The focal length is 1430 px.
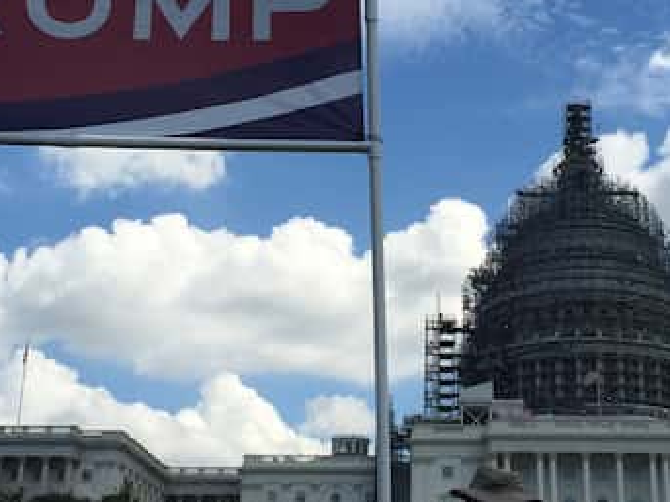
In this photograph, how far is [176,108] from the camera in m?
9.76

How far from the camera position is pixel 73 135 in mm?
9645

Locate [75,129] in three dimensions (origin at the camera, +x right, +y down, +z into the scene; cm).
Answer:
(-174, -82, 968)

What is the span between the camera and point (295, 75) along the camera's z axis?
387 inches

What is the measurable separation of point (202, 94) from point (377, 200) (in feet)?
5.09

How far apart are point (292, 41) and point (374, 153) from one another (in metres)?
1.06

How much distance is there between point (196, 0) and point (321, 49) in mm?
950

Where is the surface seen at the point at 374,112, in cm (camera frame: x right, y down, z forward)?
(26, -94, 966)

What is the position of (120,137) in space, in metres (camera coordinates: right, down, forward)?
(-1.44, -0.76, 9.66)

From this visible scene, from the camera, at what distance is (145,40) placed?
9947mm

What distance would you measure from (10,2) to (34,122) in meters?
0.90

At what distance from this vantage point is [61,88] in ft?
32.0

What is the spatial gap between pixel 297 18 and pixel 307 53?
0.30 metres

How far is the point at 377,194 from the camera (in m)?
9.18

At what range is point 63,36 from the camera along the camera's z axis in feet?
32.4

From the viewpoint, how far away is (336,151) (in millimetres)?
9636

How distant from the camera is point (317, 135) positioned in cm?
972

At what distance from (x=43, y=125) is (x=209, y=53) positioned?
1.23 m
